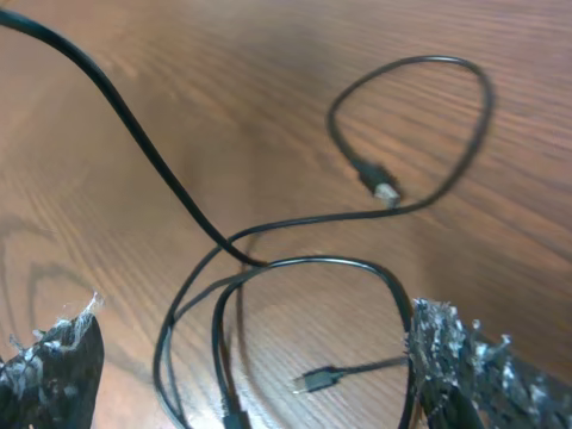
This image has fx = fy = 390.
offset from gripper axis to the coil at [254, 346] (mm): right: 6, then down: 108
